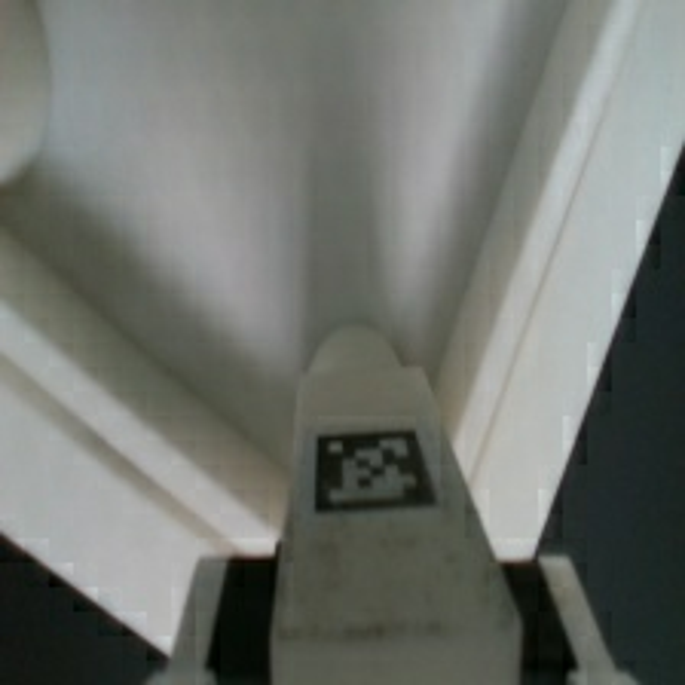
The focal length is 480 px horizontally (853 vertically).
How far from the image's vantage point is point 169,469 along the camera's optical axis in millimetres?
121

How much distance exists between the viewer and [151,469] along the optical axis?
0.12m

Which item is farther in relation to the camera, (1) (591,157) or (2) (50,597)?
(2) (50,597)

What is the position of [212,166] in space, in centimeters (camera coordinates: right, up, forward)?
(-3.7, 2.7, 13.4)

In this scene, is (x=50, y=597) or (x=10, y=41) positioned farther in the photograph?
(x=50, y=597)

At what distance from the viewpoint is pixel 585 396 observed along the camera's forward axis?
0.409 ft

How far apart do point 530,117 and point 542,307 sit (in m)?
0.04

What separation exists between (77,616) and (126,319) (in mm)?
57

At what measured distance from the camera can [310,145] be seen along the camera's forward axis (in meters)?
0.14

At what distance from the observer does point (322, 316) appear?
14.1 cm

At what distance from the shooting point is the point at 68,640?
15.0 cm

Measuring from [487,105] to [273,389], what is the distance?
0.253 ft

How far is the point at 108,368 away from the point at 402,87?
0.09 meters

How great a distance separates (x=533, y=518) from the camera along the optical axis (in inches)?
5.03

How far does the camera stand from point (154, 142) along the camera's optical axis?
132 mm

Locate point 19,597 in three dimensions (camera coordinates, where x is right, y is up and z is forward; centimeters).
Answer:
(-10.0, -4.5, 14.7)
